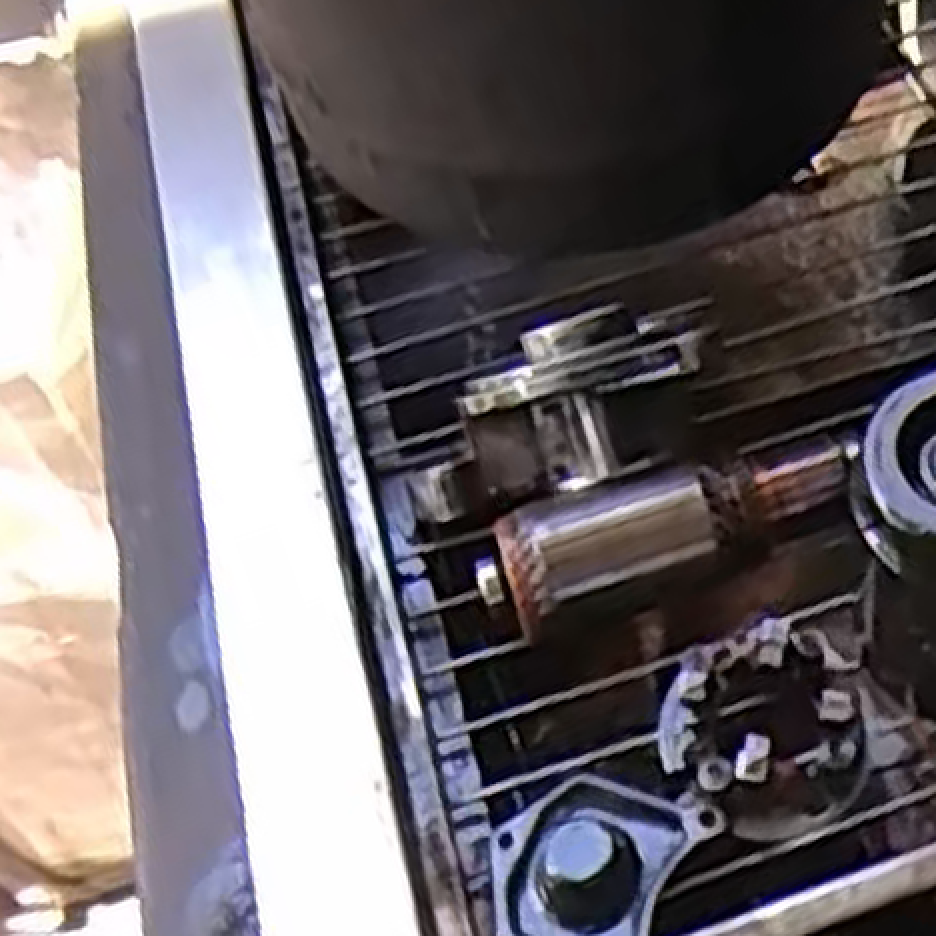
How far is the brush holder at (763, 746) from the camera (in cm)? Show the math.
Endpoints: (768, 618), (768, 846)
Physical size ≈ 7.7 cm
Size in pixels = 846 − 618 = 228 px
Focal length ≈ 1510 px
Distance from the camera = focal length × physical size ÷ size in pixels = 1510 × 7.7 ÷ 228 = 51.0 cm
